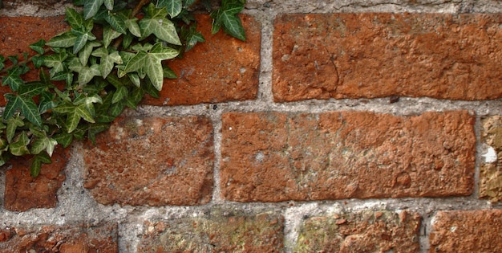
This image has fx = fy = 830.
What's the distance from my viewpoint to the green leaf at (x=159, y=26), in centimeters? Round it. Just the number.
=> 72
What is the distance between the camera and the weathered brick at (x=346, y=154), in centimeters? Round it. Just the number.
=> 76
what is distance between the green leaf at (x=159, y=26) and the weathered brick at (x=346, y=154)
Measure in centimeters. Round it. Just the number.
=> 21
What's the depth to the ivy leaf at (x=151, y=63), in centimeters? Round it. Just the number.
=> 72
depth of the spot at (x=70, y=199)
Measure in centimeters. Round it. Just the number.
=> 75
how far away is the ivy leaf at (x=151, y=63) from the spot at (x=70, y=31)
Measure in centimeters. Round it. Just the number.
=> 8
